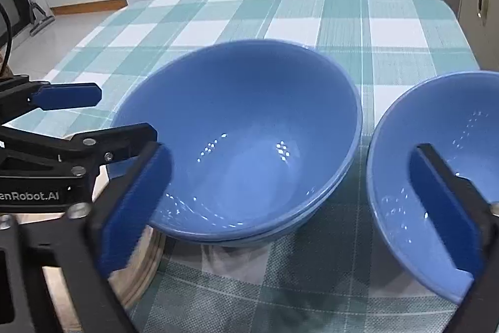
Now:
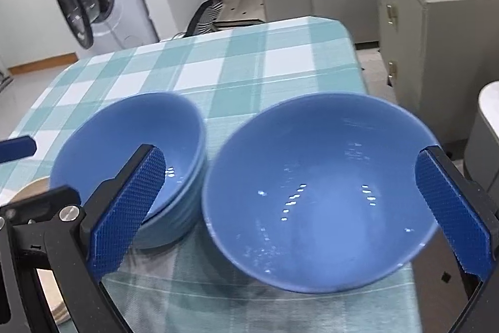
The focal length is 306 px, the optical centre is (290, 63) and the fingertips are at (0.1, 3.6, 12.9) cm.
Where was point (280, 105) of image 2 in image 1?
[441, 79]
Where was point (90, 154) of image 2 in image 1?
[170, 102]
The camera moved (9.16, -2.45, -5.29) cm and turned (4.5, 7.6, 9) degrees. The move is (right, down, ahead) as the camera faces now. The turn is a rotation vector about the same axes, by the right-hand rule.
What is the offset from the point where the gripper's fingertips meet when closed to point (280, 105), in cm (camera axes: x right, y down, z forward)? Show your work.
Match in image 1: (441, 79)
Lens distortion: too large to triangulate
Depth ≈ 26.3 cm
Right of the camera = (x - centre x) × depth / focal length = (280 - 290) × 26.3 / 306 = -0.9 cm
Down from the camera = (y - centre y) × depth / focal length = (105 - 63) × 26.3 / 306 = 3.6 cm
From the fingertips = (right, down, depth) - fingertips = (-0.9, 3.6, 26.3) - (0.1, 3.6, 12.9) = (-1.0, 0.0, 13.4) cm
Between the fingers? no
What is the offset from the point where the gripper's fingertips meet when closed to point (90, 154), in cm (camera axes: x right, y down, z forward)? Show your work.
Match in image 1: (170, 102)
Lens distortion: too large to triangulate
Depth ≈ 26.5 cm
Right of the camera ≈ -21.3 cm
Down from the camera ≈ 9.7 cm
From the fingertips = (right, down, depth) - fingertips = (-21.3, 9.7, 26.5) - (0.1, 3.6, 12.9) = (-21.4, 6.1, 13.6) cm
Between the fingers? no
